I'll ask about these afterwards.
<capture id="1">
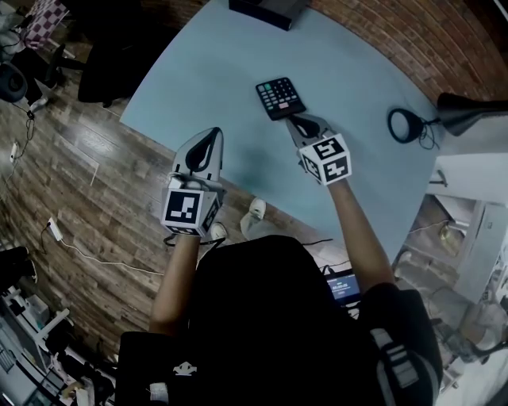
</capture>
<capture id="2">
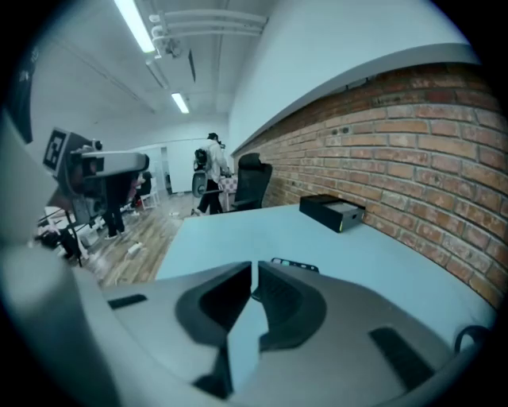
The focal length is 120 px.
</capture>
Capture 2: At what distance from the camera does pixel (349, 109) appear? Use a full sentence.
Pixel (349, 109) lies at roughly 396 mm from the camera.
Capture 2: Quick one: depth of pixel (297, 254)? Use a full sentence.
Pixel (297, 254) appears at a camera distance of 317 mm.
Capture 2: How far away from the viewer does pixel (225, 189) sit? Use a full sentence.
Measured from the camera, pixel (225, 189) is 2068 mm away.
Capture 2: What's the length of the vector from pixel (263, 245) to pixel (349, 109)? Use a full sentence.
Pixel (263, 245) and pixel (349, 109) sit about 742 mm from each other.
